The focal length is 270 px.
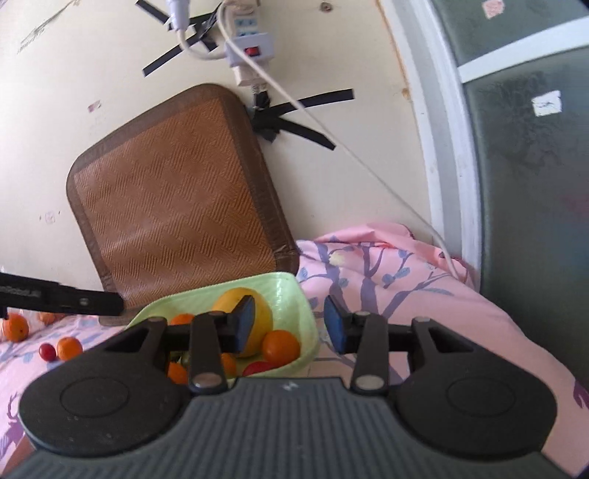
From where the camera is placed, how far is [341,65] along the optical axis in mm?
387

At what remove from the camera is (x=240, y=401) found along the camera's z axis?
0.05 m

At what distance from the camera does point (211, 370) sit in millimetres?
60

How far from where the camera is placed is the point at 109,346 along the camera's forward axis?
0.07 meters

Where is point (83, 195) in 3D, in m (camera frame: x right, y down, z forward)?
(-0.390, -0.078, 0.416)

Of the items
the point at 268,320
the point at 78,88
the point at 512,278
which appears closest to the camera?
the point at 268,320

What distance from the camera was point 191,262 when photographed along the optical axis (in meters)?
0.44

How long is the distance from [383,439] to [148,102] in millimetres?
516

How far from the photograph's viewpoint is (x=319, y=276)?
14.03 inches

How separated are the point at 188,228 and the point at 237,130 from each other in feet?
0.56

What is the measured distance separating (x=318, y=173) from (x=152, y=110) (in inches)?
11.81

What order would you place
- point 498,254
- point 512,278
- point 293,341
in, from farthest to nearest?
1. point 498,254
2. point 512,278
3. point 293,341

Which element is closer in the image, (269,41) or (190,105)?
(269,41)

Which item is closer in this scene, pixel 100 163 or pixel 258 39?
pixel 258 39

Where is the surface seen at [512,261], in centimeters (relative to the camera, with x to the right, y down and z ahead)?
(29.2, 3.4, 26.8)

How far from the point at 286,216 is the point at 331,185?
0.09 m

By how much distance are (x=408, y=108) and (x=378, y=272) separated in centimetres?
28.1

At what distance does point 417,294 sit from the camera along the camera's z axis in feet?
0.84

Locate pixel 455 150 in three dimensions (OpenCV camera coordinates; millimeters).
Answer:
(240, -123, 327)

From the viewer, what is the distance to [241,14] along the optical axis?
31.9cm

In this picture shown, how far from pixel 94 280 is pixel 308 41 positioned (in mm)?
617

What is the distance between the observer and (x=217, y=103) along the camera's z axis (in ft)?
1.25

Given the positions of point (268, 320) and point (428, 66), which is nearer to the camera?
point (268, 320)
